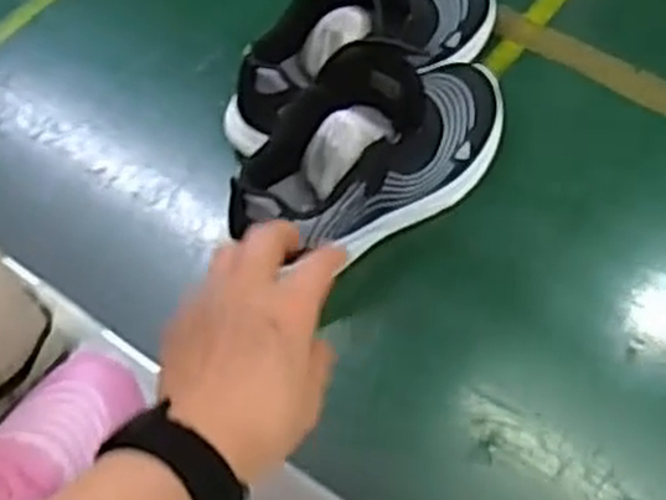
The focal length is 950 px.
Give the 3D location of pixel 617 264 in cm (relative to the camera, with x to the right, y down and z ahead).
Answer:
(20.1, 1.0, 67.0)

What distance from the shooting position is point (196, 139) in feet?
2.327

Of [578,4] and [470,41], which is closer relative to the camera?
[470,41]

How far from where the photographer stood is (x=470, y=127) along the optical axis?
656 mm

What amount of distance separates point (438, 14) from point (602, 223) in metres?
0.194

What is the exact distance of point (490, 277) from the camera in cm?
67.4

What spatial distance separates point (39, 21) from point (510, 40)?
38.4 cm

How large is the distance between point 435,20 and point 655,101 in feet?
0.602

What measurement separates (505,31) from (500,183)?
0.468 ft

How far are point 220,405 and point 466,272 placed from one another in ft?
1.036

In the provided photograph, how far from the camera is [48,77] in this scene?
0.731m

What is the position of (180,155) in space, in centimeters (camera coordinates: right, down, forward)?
(-11.3, -7.0, 70.1)

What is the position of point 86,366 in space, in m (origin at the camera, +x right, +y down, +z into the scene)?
(-0.141, 0.066, 0.554)

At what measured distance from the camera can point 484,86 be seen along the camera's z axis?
678 mm

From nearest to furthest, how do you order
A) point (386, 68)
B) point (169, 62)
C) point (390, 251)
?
point (386, 68)
point (390, 251)
point (169, 62)

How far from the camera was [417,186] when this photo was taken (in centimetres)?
63.6

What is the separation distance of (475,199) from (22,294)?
0.316 m

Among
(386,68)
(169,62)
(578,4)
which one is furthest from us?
(578,4)

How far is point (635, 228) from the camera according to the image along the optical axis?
2.193ft

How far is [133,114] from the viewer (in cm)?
71.5

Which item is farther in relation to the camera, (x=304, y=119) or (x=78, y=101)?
(x=78, y=101)

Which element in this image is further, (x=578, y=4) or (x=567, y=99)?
(x=578, y=4)

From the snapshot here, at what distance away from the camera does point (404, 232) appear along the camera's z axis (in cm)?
66.7
